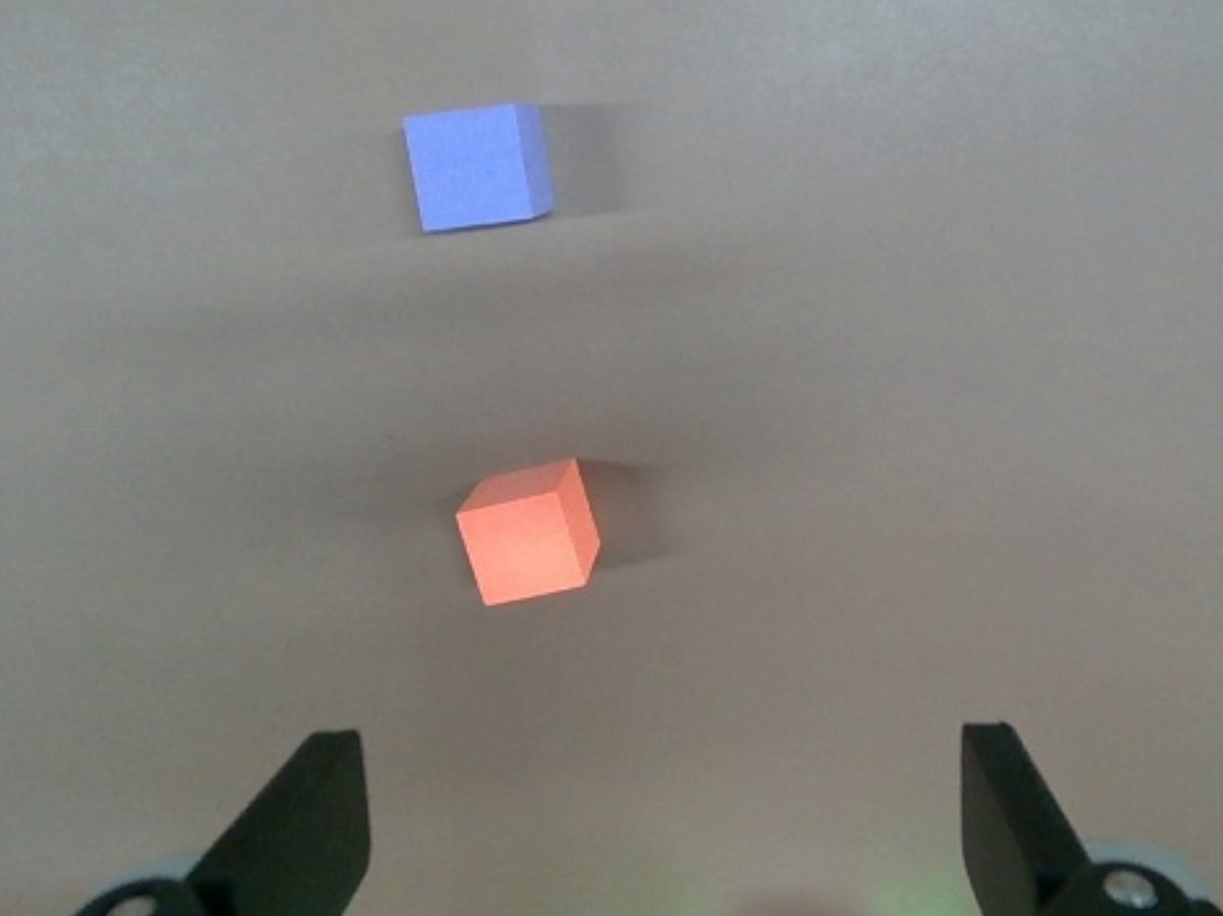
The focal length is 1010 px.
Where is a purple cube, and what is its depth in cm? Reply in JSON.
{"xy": [470, 168], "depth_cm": 52.6}
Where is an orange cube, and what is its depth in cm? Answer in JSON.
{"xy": [530, 533], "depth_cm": 58.2}
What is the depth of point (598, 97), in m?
0.575
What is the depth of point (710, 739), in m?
0.682
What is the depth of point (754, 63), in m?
0.568
